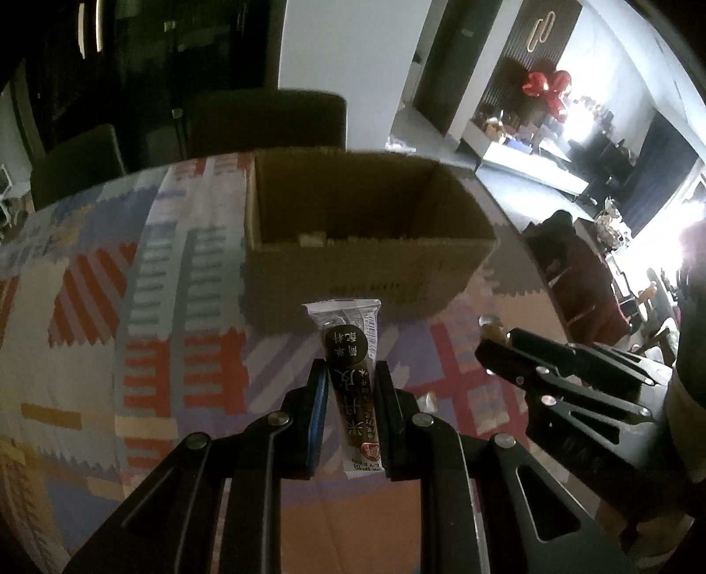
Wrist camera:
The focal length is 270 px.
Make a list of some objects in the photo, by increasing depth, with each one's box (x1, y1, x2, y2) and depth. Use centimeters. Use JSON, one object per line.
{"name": "brown cardboard box", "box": [241, 148, 495, 333], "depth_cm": 40.0}
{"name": "black chair", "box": [189, 89, 347, 157], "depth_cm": 46.7}

